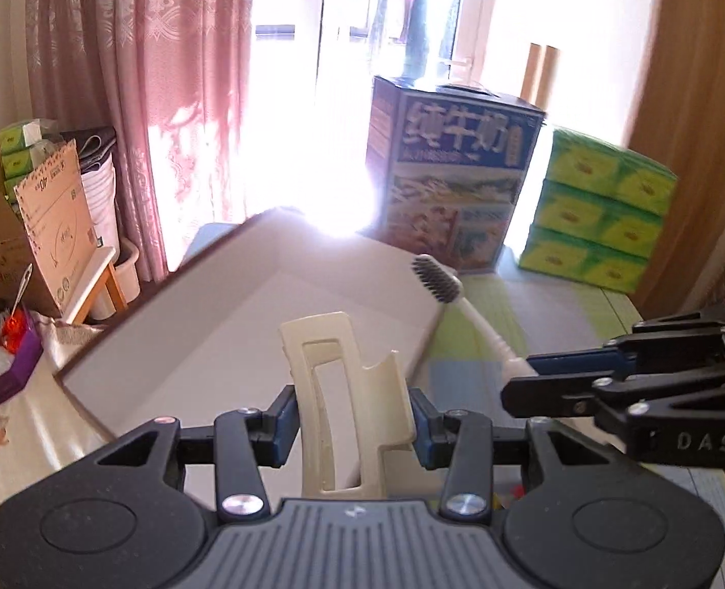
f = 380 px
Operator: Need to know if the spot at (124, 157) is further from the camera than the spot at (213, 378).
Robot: yes
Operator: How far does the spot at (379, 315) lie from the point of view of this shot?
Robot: 50.1 centimeters
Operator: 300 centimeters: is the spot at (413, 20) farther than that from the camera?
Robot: no
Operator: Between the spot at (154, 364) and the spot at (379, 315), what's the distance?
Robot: 28.6 centimeters
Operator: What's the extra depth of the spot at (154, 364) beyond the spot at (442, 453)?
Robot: 26.6 centimeters
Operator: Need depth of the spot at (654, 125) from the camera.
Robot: 53.5 centimeters
